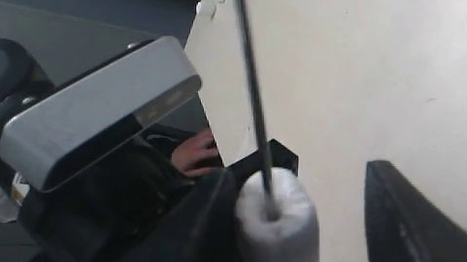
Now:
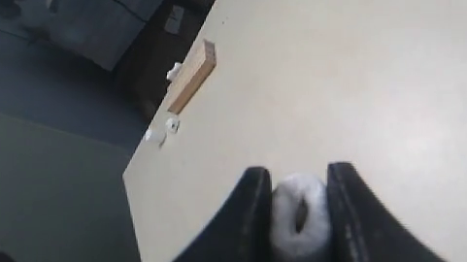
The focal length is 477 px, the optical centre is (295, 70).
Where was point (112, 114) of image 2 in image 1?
[172, 12]
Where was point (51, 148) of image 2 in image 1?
[122, 48]
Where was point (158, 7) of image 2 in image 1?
out of view
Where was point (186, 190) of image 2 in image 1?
[239, 54]
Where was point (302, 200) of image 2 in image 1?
moved
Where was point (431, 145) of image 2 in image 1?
out of view
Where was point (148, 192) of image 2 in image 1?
[205, 64]
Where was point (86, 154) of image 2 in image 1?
hidden
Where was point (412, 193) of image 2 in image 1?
out of view
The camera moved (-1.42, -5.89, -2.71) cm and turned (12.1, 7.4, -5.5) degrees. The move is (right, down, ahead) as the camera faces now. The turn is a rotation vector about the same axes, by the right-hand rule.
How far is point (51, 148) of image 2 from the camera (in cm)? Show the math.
Same point in image 1: (122, 48)
Lens distortion: small
With the camera's turn undone = (122, 48) rotated by (-12.1, -7.4, 5.5) degrees = (44, 130)
Disparity in y = 130 - 148 = -18 px
Pixels from centre = 130 - 70 = 60 px
Depth = (focal length * move down - pixels from centre * move ahead) / disparity = (477 * (-5.89) - 60 * (-2.71)) / (-18) = (-2809.53 - (-162.6)) / (-18) = -2646.93 / (-18) = 147.1 cm
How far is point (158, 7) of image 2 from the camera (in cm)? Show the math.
Same point in image 1: out of view, so can't triangulate
Depth by eye ~ 176.1 cm
